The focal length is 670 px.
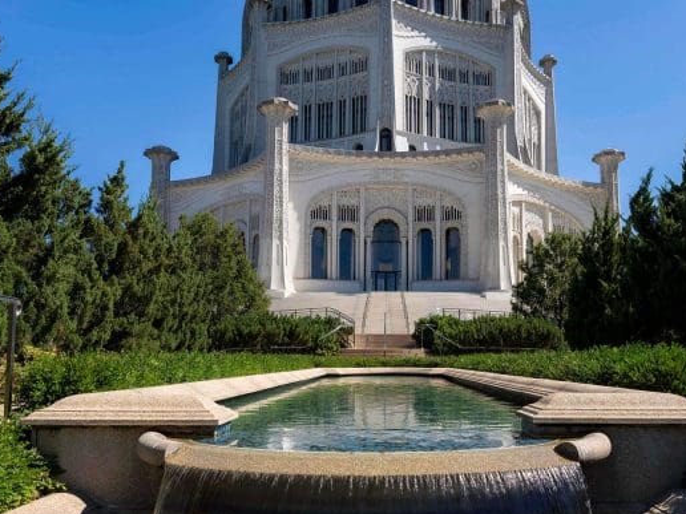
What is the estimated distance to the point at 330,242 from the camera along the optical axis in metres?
38.3

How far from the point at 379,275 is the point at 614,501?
109 feet

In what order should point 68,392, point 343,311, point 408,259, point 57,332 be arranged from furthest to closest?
point 408,259, point 343,311, point 57,332, point 68,392

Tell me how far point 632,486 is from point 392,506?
7.58ft

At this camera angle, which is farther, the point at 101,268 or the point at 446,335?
the point at 446,335

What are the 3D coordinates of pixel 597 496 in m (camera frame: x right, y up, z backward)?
(2.11, -1.97, -5.24)

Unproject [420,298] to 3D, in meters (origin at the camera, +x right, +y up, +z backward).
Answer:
(3.87, -2.05, -32.23)

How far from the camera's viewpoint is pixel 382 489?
433 centimetres

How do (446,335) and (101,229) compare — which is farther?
(446,335)

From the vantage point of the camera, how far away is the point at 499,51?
45.4 meters

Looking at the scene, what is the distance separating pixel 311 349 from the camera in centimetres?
2133

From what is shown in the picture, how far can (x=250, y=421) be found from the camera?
8.19 meters

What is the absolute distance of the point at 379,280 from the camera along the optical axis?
38.4 metres

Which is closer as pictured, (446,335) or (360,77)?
(446,335)

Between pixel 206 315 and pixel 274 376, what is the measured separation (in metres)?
9.62

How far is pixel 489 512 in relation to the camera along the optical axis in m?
4.37

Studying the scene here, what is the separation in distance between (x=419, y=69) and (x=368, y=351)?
2593cm

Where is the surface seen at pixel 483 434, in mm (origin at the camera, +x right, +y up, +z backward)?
(1469, -1854, -6732)

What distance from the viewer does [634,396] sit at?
5.71 m

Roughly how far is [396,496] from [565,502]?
134cm

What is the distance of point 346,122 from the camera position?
4452cm

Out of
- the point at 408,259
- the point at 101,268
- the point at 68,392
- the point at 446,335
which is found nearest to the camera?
the point at 68,392

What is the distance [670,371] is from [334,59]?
41018 mm
